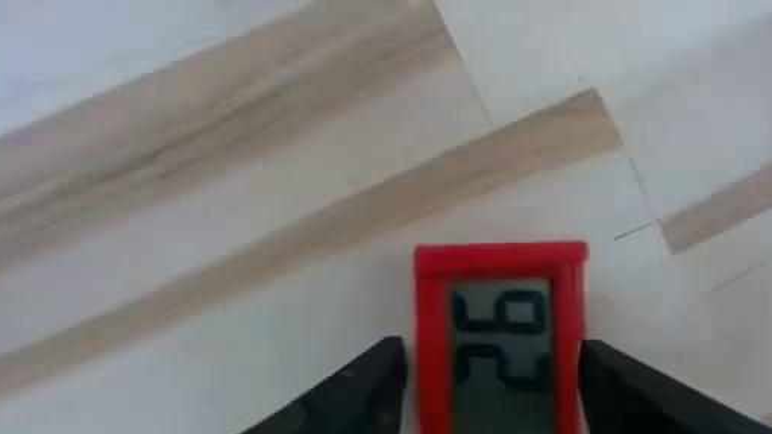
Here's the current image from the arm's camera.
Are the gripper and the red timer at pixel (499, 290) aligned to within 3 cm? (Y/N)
Y

